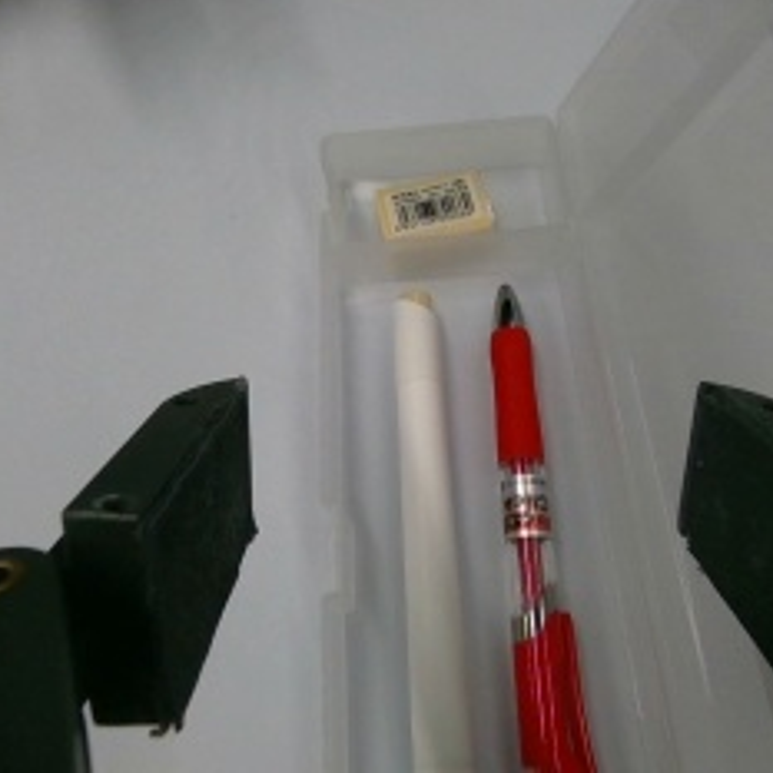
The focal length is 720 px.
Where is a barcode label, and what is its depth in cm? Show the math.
Location: (436, 207)
Edges: (378, 218), (489, 199)
Apparent size = sqrt((489 - 378)**2 + (218 - 199)**2) = 113 px
Physical size ~ 3.3 cm
Depth = focal length * physical size / apparent size = 720 * 3.3 / 113 = 21.0 cm
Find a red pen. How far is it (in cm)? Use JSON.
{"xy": [535, 678], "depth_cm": 16.0}
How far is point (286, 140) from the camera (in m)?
0.249
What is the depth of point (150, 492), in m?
0.071
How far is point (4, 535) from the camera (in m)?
0.194
